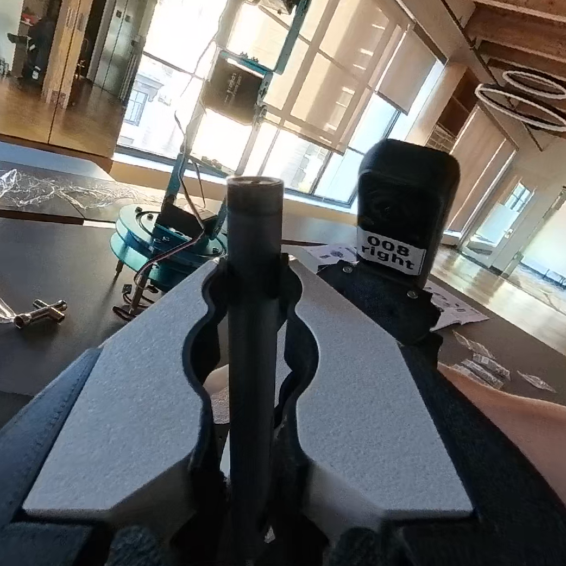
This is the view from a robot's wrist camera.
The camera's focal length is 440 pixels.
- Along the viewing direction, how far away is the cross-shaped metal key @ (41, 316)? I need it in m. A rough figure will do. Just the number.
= 0.32
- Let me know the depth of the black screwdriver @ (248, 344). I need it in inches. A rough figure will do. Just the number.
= 5
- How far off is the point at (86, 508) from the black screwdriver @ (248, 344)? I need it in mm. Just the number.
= 81
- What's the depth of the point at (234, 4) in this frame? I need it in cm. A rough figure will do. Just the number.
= 33
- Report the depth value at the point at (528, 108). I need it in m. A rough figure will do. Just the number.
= 4.67
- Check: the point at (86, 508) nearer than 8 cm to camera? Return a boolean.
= True
